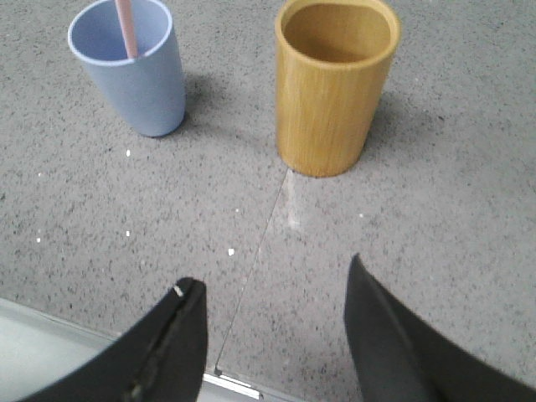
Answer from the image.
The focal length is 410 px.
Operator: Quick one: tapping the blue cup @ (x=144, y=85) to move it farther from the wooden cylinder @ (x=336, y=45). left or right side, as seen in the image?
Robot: right
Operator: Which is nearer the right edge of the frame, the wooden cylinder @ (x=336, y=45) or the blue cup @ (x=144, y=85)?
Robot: the wooden cylinder
